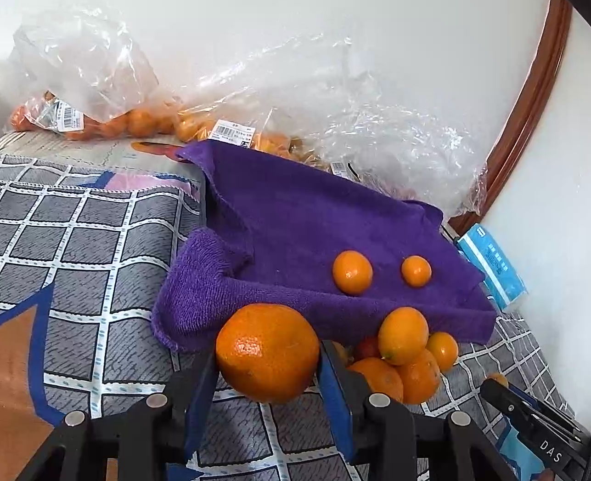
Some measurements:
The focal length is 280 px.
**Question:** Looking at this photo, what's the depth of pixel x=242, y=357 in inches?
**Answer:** 3.7

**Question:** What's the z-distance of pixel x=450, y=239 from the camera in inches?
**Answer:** 19.8

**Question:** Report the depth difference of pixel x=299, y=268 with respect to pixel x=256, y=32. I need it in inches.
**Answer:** -5.1

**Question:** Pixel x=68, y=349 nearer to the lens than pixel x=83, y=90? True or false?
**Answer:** true

